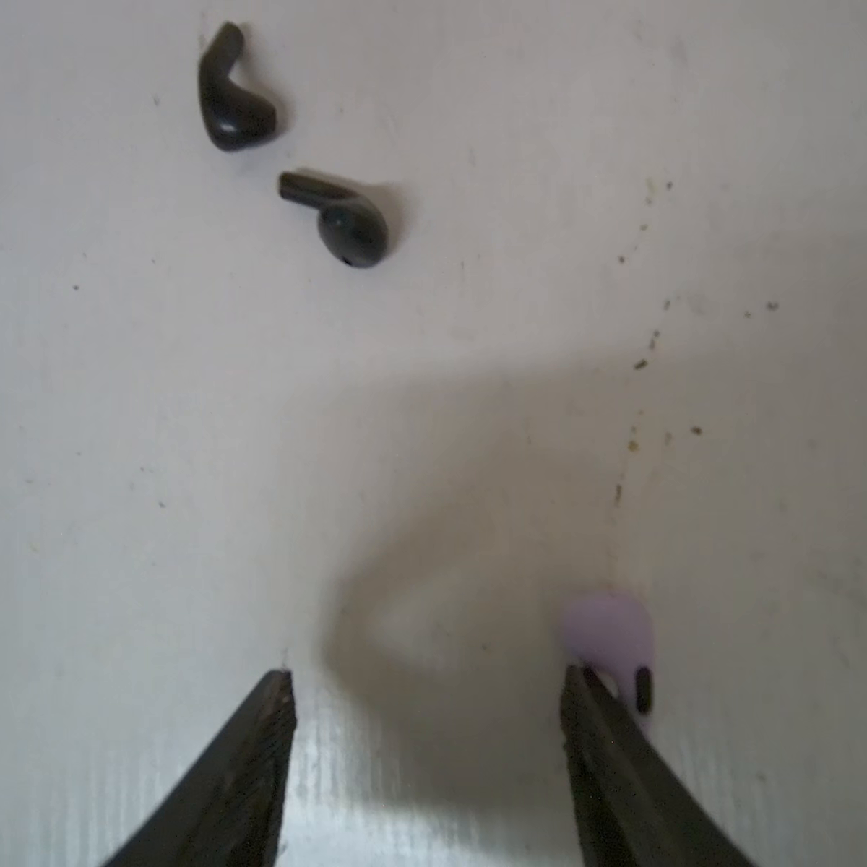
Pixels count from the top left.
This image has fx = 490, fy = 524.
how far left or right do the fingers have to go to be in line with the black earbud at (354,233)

1.3 centimeters to the left.

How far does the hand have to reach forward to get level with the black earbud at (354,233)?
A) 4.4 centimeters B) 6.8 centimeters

A

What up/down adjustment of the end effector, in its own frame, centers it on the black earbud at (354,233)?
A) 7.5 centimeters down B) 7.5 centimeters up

B

